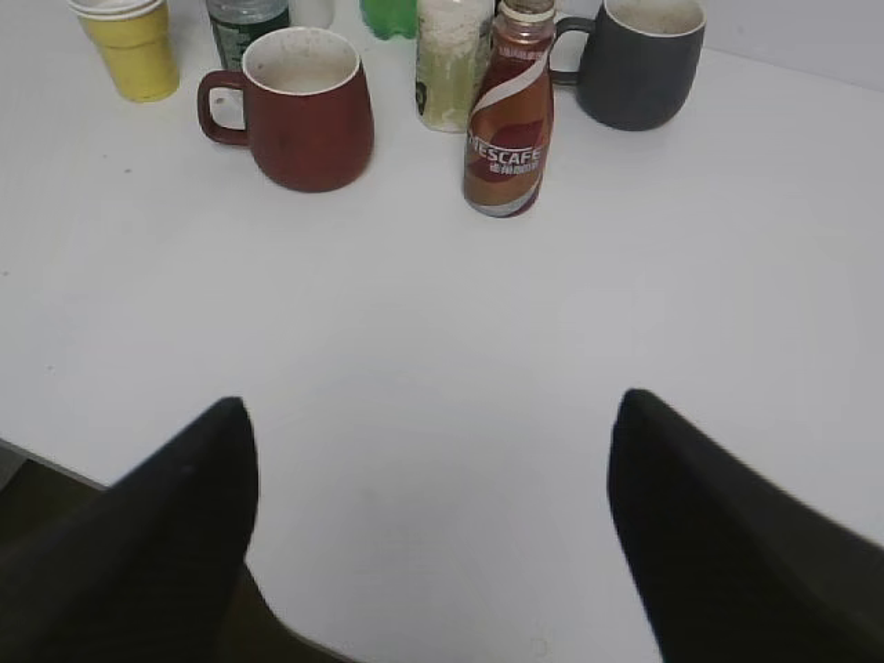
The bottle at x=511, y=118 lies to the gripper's right.
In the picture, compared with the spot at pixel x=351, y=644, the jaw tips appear higher.
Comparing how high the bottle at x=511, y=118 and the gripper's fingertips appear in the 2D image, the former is higher.
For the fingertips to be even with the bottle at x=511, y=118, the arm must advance 13 in.
